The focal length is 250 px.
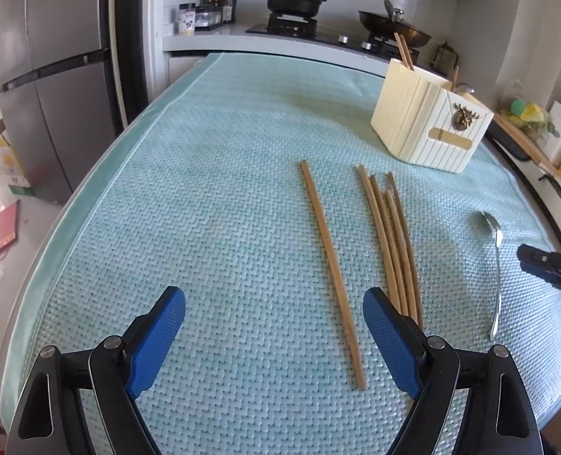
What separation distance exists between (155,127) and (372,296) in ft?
1.083

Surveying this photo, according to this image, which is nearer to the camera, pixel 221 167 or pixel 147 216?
pixel 147 216

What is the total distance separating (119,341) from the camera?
6.7 cm

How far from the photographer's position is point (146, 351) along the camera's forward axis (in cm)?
7.0

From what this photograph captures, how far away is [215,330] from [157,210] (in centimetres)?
12.1

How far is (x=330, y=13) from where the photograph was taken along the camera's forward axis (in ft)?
2.920

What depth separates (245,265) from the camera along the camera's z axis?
7.39 inches

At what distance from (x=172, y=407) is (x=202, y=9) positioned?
0.974 metres

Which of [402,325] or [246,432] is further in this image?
[246,432]

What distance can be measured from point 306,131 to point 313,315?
0.254 metres

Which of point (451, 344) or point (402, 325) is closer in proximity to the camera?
point (402, 325)

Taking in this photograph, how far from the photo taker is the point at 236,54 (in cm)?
59.5

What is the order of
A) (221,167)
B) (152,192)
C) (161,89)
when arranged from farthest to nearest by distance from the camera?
1. (161,89)
2. (221,167)
3. (152,192)

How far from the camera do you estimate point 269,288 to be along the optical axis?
7.04 inches

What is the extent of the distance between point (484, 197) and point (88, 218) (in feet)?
1.738

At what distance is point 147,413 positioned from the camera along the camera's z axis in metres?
0.105

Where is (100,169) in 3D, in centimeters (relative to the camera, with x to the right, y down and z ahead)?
(-20.7, -6.6, 23.4)

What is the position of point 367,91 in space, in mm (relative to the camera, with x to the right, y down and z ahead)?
(213, -328, 527)

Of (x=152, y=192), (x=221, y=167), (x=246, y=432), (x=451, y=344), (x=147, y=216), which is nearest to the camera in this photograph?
(x=246, y=432)

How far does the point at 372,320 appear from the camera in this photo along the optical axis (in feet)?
0.344

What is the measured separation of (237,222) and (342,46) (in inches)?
30.87

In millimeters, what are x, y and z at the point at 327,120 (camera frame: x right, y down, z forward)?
(75, -167, 368)

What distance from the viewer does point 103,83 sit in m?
0.584
